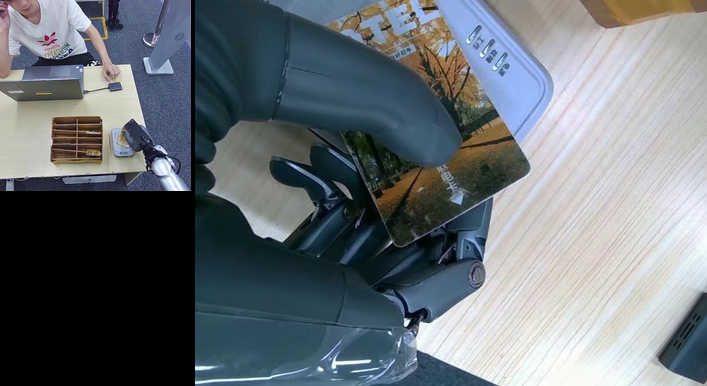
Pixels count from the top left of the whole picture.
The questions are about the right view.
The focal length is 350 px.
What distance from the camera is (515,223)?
214mm

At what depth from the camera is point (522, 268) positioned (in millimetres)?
224

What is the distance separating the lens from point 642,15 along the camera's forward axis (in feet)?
0.522

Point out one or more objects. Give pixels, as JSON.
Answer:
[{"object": "ID card", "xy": [450, 165]}]

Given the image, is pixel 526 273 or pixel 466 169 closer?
pixel 466 169

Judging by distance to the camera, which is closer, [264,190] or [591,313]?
[264,190]

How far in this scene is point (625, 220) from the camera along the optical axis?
0.774 ft

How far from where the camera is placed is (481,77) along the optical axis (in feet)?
0.493

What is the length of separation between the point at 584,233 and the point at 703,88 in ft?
0.399

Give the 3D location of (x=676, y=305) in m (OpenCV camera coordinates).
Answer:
(0.181, 0.090, 0.273)

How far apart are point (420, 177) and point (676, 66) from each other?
0.189 m

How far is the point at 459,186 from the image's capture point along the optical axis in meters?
0.130

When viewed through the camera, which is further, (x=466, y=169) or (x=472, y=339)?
(x=472, y=339)

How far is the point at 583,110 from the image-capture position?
205 mm

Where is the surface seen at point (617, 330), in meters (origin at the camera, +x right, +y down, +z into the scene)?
(0.128, 0.105, 0.263)

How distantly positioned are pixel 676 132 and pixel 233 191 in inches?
10.53

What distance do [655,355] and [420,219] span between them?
0.270 m

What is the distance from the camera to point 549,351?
249 millimetres
